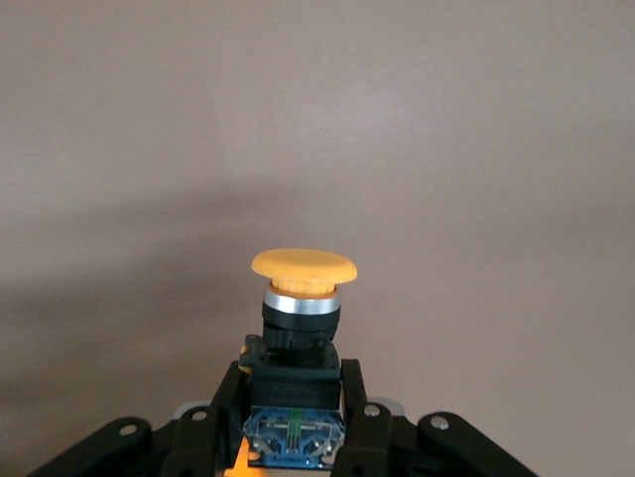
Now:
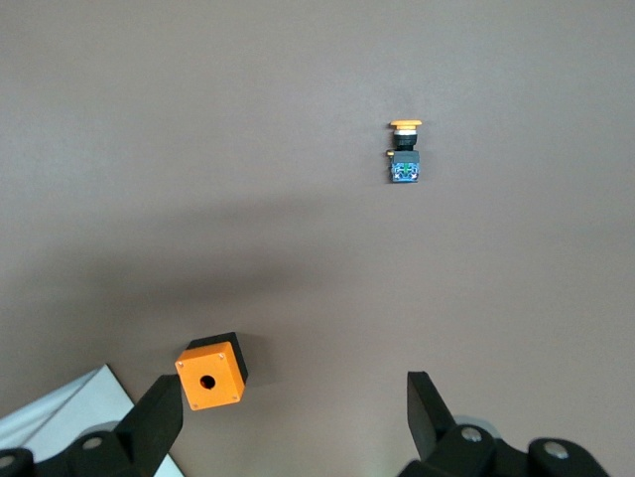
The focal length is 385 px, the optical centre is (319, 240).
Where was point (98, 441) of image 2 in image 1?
on the gripper
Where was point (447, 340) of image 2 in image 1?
[502, 398]
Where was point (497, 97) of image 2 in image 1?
[560, 118]
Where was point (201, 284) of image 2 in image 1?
[207, 356]
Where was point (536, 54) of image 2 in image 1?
[604, 66]
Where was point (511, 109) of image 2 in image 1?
[575, 132]
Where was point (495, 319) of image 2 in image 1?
[555, 371]
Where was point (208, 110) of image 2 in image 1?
[210, 141]
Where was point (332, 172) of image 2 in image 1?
[368, 212]
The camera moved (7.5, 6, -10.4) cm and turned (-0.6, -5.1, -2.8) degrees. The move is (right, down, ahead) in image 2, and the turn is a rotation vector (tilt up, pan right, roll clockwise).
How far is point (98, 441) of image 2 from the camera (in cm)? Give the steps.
Match in image 1: it moves with the camera, so can't triangulate
Depth ≈ 10.6 cm
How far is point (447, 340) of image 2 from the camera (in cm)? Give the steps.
Match in image 1: (502, 398)
Lens distortion: small
Without the rotation = (502, 398) rotated by (0.6, 5.1, 2.8) degrees = (537, 411)
Disparity in x = 537 - 447 = 90 px
Pixels from centre = 537 - 319 = 218 px
Depth = (focal length * move right - pixels from centre * move ahead) / disparity = (385 * 7.5 - 218 * (-10.4)) / 90 = (2887.5 - (-2267.2)) / 90 = 5154.7 / 90 = 57.3 cm
